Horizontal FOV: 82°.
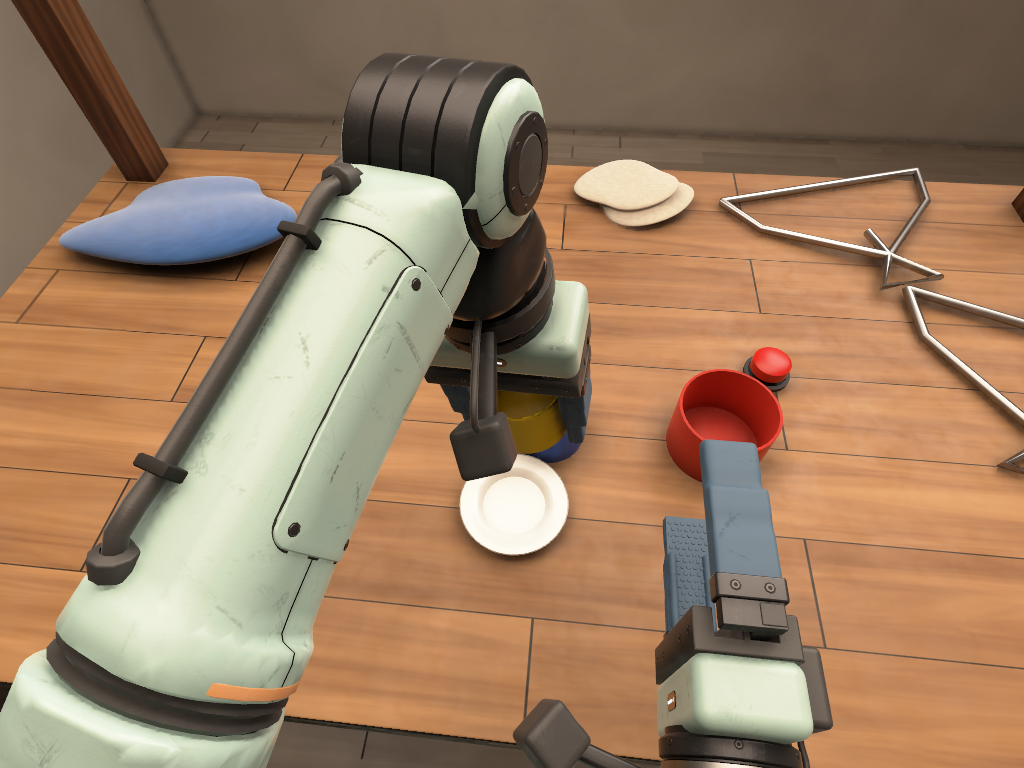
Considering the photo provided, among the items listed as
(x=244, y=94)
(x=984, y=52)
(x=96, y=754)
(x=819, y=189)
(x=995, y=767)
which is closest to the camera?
(x=96, y=754)

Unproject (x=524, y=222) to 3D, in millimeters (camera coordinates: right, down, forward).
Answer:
(5, -70, 254)

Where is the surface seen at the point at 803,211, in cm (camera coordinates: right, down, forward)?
(43.0, -25.4, 86.3)

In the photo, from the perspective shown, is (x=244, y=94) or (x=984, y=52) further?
(x=244, y=94)

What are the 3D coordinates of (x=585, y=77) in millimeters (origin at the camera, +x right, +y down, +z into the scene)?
(277, -1155, 2204)

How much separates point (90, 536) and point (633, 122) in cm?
229.6

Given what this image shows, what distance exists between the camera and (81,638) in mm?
148

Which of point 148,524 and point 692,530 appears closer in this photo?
point 148,524

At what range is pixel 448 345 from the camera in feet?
1.034

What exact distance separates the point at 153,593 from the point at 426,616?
419mm

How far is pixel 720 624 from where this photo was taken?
258mm

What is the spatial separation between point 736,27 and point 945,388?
184.1 cm

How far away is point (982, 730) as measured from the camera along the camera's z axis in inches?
18.79

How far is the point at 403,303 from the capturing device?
18.9 cm

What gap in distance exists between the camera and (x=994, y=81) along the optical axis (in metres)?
2.068

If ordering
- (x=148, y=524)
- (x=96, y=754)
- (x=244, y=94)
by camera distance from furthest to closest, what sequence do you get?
(x=244, y=94), (x=148, y=524), (x=96, y=754)

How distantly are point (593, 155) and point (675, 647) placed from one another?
223.2 cm

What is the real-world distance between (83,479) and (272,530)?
611 millimetres

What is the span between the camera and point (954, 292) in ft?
2.499

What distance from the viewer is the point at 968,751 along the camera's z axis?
46.9 cm

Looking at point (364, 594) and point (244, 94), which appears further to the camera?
point (244, 94)

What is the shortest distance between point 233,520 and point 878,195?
39.73 inches

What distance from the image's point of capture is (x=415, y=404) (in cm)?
67.5
